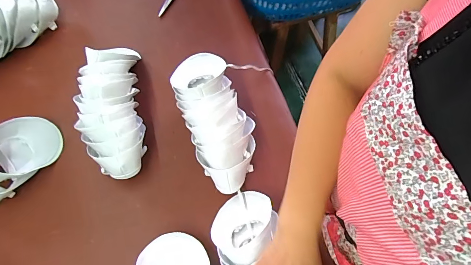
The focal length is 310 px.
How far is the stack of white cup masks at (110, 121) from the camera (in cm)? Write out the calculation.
Edge pixels: (108, 48), (114, 179)
True span ≈ 28.4 cm
Span in pixels = √((114 - 108)² + (179 - 48)²) = 131 px
Distance from the camera = focal length · true span / span in pixels = 310 · 28.4 / 131 = 67.2 cm
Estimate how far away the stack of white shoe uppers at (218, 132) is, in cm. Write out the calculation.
Edge pixels: (191, 57), (239, 192)
True span ≈ 30.1 cm
Span in pixels = √((239 - 191)² + (192 - 57)²) = 143 px
Distance from the camera = focal length · true span / span in pixels = 310 · 30.1 / 143 = 65.3 cm
